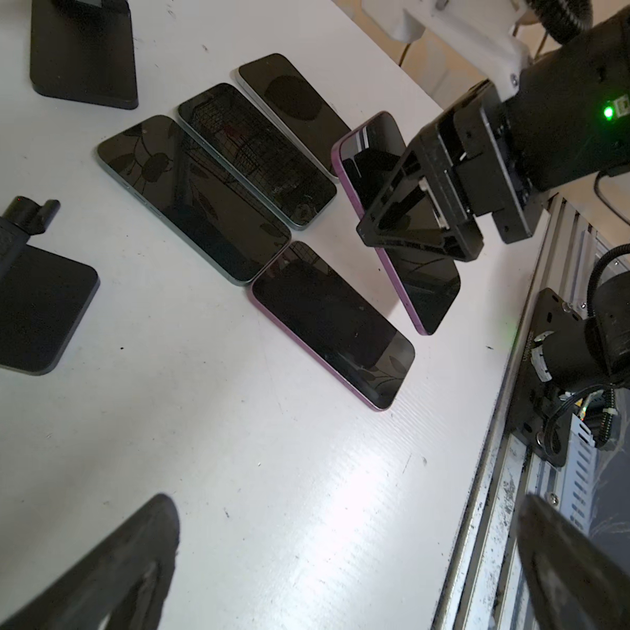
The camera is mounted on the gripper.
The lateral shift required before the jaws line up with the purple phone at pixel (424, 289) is 6 cm to the right.
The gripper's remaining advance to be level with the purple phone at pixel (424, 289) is 18 cm.
